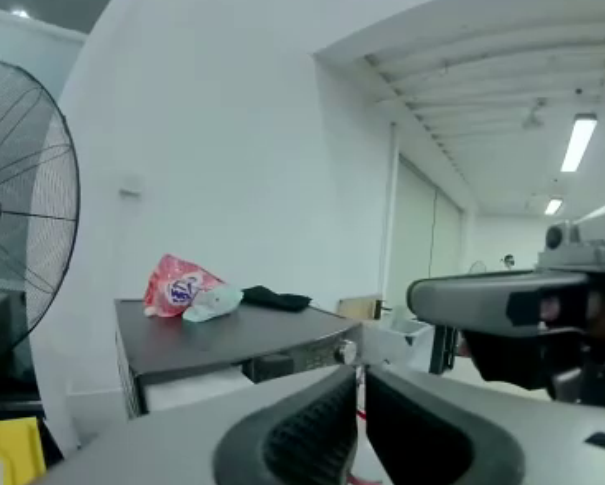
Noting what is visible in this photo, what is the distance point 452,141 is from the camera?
8.718 feet

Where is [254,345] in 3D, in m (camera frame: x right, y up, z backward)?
(-0.106, -0.218, -0.516)

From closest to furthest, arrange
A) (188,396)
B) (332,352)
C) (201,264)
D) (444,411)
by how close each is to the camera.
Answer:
(444,411)
(188,396)
(332,352)
(201,264)

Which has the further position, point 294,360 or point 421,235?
point 421,235

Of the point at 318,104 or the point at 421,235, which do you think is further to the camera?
the point at 421,235

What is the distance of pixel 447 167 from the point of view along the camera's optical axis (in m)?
3.22

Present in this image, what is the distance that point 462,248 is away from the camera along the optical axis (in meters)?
4.43

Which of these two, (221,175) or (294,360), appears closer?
(294,360)

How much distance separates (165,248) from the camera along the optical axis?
1.09m

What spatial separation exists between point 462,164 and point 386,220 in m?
2.04

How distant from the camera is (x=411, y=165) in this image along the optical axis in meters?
2.94

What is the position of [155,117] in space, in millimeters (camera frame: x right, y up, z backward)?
(-664, 535, -993)

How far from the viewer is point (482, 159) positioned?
2.84m

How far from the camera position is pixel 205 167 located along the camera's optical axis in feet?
3.85

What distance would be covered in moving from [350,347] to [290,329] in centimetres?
17.3

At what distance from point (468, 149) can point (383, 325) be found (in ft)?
8.62

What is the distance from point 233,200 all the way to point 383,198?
1555 mm

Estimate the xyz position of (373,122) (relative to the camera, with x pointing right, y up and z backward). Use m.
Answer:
(0.625, 1.120, -2.100)

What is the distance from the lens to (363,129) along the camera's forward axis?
2.00m

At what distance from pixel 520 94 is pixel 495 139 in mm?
903

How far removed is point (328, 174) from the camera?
1750 millimetres

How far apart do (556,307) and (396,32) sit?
1.78 metres

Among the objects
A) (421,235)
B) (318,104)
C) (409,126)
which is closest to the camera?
(318,104)
